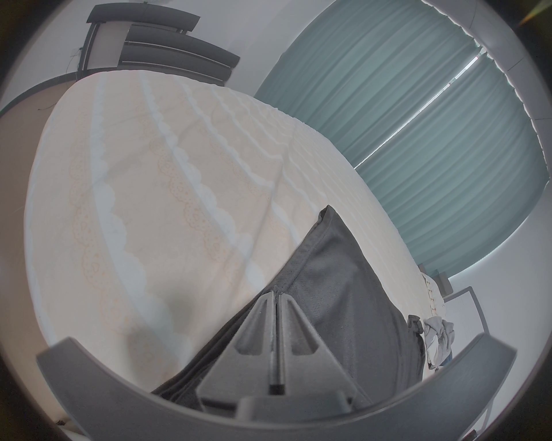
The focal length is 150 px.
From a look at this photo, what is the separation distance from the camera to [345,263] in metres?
0.190

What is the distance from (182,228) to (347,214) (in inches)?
13.00

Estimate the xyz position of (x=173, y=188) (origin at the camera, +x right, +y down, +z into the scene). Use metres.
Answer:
(-0.085, -0.027, 0.108)

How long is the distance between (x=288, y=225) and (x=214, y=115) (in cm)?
22.8

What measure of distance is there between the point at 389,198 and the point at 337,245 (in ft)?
5.064

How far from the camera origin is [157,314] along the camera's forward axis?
2.43 inches

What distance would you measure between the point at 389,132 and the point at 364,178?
530mm

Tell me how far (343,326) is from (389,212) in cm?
163.7

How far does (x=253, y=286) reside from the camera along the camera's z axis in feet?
0.360

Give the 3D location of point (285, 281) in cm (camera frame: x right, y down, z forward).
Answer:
(0.8, 5.2, 12.1)

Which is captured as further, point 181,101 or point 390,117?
point 390,117

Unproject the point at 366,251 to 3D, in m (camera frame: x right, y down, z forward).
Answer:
(0.200, 0.067, 0.292)

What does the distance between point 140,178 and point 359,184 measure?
0.873 meters

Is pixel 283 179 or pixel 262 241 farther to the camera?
pixel 283 179

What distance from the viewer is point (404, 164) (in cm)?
109.9

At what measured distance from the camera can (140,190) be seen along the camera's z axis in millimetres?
88

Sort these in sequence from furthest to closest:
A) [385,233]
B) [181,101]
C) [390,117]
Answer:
[390,117], [385,233], [181,101]

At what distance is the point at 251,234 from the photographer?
0.433ft

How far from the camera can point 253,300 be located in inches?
4.11

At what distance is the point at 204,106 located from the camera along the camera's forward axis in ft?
0.691

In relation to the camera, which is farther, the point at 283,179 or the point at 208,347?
the point at 283,179

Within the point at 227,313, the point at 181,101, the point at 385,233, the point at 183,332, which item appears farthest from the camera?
the point at 385,233

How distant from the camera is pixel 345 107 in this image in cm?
122.2
